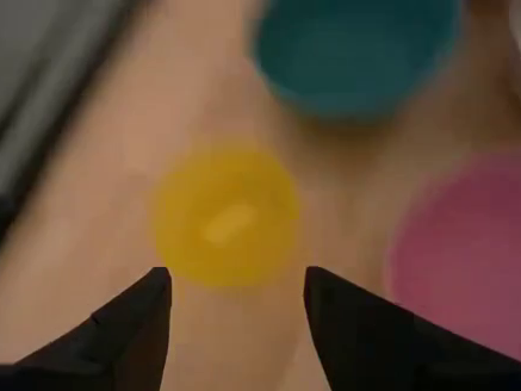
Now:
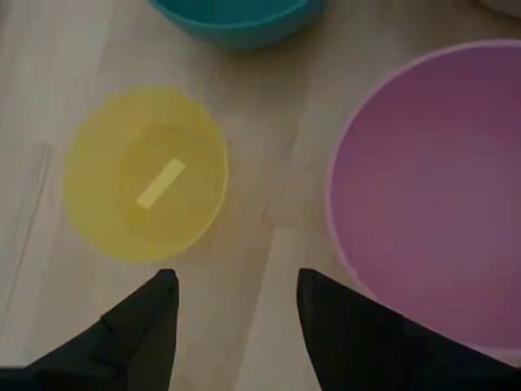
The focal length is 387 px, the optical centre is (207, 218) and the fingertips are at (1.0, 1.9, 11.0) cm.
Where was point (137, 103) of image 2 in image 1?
[226, 152]
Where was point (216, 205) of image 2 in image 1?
[279, 253]
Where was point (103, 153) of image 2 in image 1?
[185, 188]
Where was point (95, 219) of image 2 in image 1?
[166, 243]
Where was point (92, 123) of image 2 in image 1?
[184, 162]
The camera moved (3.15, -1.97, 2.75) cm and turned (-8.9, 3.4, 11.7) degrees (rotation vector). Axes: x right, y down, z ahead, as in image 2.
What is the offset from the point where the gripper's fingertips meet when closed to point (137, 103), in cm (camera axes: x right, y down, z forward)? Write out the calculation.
In image 1: (226, 152)
Lens distortion: small
With the camera's turn undone = (226, 152) rotated by (8.9, -3.4, -11.7) degrees = (183, 88)
Shift in x = 183 − 137 = 46 px
Pixels from centre = 183 − 207 = -24 px
Depth = (focal length × move right − pixels from centre × move ahead) / shift = (387 × 3.15 − (-24) × 2.75) / 46 = (1219.05 − (-66)) / 46 = 1285.05 / 46 = 27.9 cm
Right of the camera = (x − centre x) × depth / focal length = (137 − 207) × 27.9 / 387 = -5.0 cm
Down from the camera = (y − centre y) × depth / focal length = (103 − 218) × 27.9 / 387 = -8.3 cm
From the fingertips = (right, down, depth) − fingertips = (-5.0, -8.3, 27.9) − (1.0, 1.9, 11.0) = (-6.0, -10.2, 16.9) cm
If I closed now, would that point be between the fingertips? no
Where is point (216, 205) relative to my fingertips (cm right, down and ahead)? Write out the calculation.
In image 1: (279, 253)
Lens distortion: small
With the camera's turn undone = (279, 253) rotated by (8.9, -3.4, -11.7) degrees = (255, 180)
Shift in x = 255 − 216 = 39 px
Pixels from centre = 255 − 207 = 48 px
Depth = (focal length × move right − pixels from centre × move ahead) / shift = (387 × 3.15 − 48 × 2.75) / 39 = (1219.05 − 132) / 39 = 1087.05 / 39 = 27.9 cm
Right of the camera = (x − centre x) × depth / focal length = (216 − 207) × 27.9 / 387 = 0.6 cm
Down from the camera = (y − centre y) × depth / focal length = (205 − 218) × 27.9 / 387 = -0.9 cm
From the fingertips = (right, down, depth) − fingertips = (0.6, -0.9, 27.9) − (1.0, 1.9, 11.0) = (-0.4, -2.8, 16.9) cm
If I closed now, would that point be between the fingertips? no
